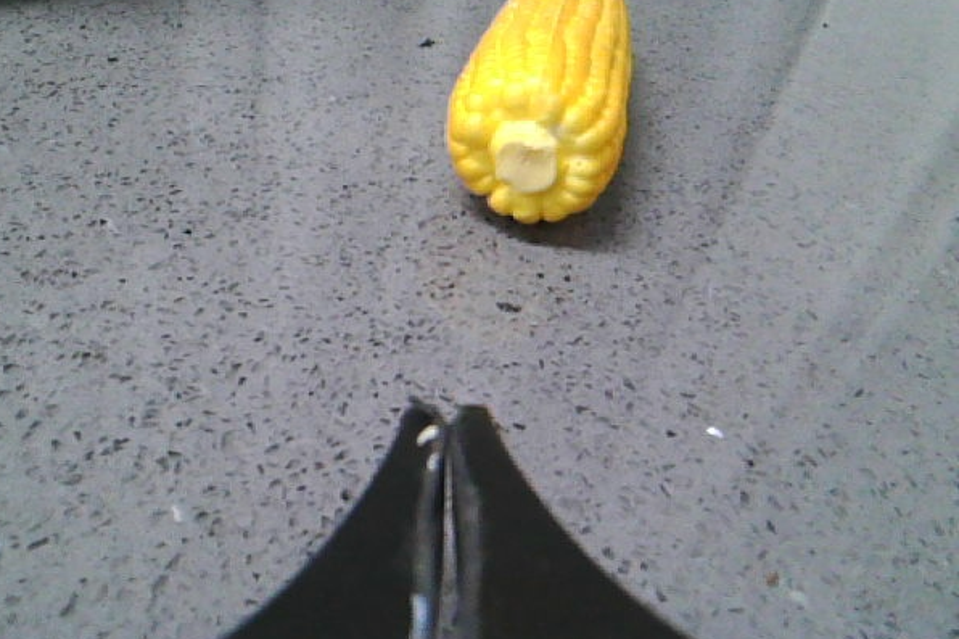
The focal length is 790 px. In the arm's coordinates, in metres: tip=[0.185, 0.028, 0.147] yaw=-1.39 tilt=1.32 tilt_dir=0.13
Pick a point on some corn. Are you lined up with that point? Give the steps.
Corn: pixel (549, 84)
Spot straight below the gripper: (415, 599)
Error right in the picture ≈ 0.026 m
Error up in the picture ≈ 0.118 m
Picture right, in the arm's axes = (cos(yaw), sin(yaw)) = (cos(-1.39), sin(-1.39)) = (0.180, -0.984)
Picture up, in the arm's axes = (-sin(yaw), cos(yaw)) = (0.984, 0.180)
Move = error right × picture right + error up × picture up = 0.026 × (0.180, -0.984) + 0.118 × (0.984, 0.180) = (0.121, -0.004) m
New position = tip + move = (0.185, 0.028) + (0.121, -0.004) = (0.306, 0.024) m
Distance to move = √(0.121² + (-0.004)²) = 0.121 m
Lined up (within 0.02 m)? 0.121 ≥ 0.02, so no
